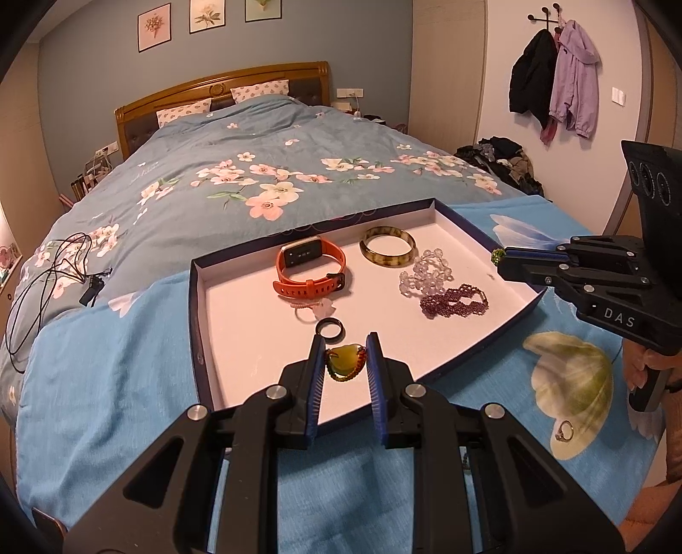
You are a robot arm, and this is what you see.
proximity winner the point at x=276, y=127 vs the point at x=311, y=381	point at x=311, y=381
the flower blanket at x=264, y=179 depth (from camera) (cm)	57.3
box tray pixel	x=198, y=324
